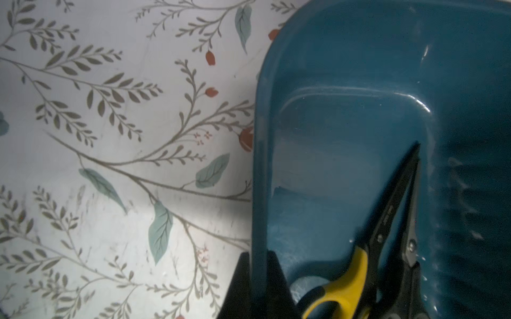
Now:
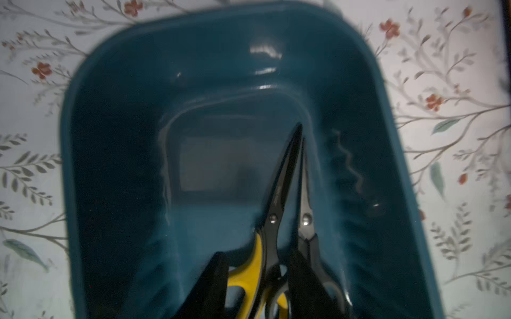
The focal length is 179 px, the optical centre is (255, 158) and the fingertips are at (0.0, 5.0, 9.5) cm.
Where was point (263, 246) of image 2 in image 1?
[368, 265]
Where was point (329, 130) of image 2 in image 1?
[448, 157]
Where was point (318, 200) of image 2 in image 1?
[421, 226]
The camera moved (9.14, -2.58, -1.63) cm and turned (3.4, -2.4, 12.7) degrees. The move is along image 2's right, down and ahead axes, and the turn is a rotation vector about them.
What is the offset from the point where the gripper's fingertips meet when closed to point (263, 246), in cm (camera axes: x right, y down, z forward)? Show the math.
Same point in image 1: (368, 265)
Lens distortion: small
With the camera's turn undone = (368, 265) rotated by (-3.4, 2.4, -12.7) degrees = (407, 253)
Shift in x = 407 − 263 = 144 px
Pixels from centre = 407 − 255 = 152 px
Depth = (focal length × move right − pixels from centre × move ahead) / shift = (179 × 9.14 − 152 × (-1.63)) / 144 = (1636.06 − (-247.76)) / 144 = 1883.82 / 144 = 13.1 cm
Right of the camera ≈ 0.6 cm
Down from the camera ≈ 6.0 cm
Offset = (right, down, depth) − fingertips = (0.6, 6.0, 13.1) − (0.0, 5.0, 9.5) = (0.6, 1.0, 3.6) cm
Would the fingertips close on that exact spot? no
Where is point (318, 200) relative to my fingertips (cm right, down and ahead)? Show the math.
Same point in image 1: (421, 226)
Lens distortion: small
With the camera's turn undone = (421, 226) rotated by (-3.4, 2.4, -12.7) degrees = (452, 200)
Shift in x = 452 − 318 = 134 px
Pixels from centre = 452 − 255 = 197 px
Depth = (focal length × move right − pixels from centre × move ahead) / shift = (179 × 9.14 − 197 × (-1.63)) / 134 = (1636.06 − (-321.11)) / 134 = 1957.17 / 134 = 14.6 cm
Right of the camera ≈ 5.2 cm
Down from the camera ≈ 3.2 cm
Offset = (right, down, depth) − fingertips = (5.2, 3.2, 14.6) − (0.0, 5.0, 9.5) = (5.2, -1.8, 5.1) cm
Would the fingertips close on that exact spot? no
